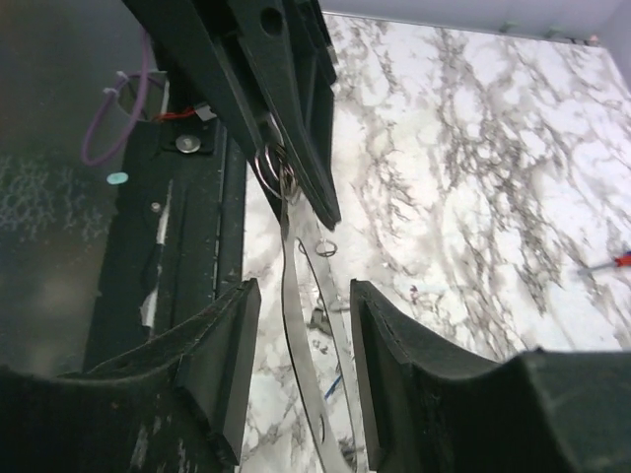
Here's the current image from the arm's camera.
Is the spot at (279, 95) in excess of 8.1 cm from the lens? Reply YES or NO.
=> YES
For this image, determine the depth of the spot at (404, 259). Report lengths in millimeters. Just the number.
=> 494
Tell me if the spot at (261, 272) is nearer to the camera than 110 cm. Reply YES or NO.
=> YES
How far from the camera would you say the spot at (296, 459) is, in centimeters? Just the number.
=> 37.9
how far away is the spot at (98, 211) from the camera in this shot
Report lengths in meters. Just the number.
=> 0.460
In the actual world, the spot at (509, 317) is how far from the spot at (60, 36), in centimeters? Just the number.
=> 74.7
